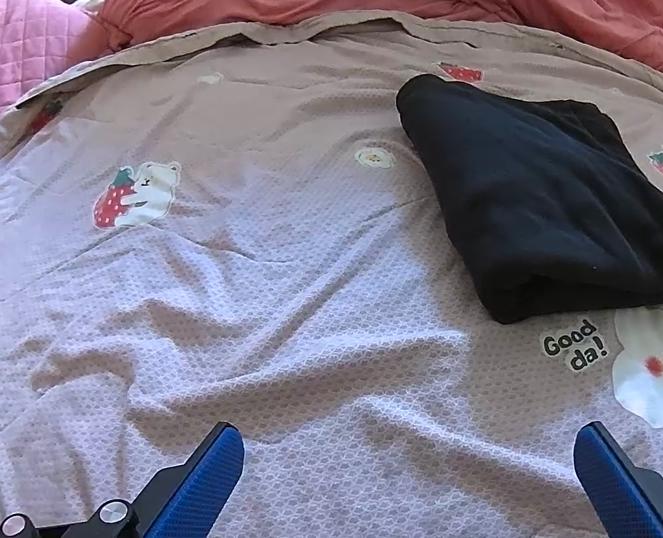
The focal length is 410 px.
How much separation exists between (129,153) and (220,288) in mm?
225

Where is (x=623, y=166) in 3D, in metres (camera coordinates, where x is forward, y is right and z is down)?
(0.243, 0.213, -0.085)

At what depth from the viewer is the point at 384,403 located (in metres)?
0.190

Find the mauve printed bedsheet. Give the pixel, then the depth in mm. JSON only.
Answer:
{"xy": [288, 318], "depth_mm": 226}

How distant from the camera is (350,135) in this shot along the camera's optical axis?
0.362 m

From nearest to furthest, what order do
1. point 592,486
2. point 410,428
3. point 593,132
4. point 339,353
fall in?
point 592,486 → point 410,428 → point 339,353 → point 593,132

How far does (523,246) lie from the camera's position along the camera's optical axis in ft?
0.666

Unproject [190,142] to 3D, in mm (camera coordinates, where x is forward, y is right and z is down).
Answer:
(374, -141, -125)

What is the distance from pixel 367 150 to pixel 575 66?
1.329ft

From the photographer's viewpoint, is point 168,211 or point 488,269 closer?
point 488,269

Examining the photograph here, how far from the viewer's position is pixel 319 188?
31.2cm

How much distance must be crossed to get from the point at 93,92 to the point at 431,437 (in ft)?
1.861

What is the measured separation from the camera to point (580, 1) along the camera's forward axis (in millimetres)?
493

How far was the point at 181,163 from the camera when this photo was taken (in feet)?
1.153

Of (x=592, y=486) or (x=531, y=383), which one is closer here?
(x=592, y=486)

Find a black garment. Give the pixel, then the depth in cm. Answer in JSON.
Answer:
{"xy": [547, 199], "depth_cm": 22.3}

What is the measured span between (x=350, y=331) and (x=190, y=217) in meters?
0.162

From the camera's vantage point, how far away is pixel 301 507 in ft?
0.528

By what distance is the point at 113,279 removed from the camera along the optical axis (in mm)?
260
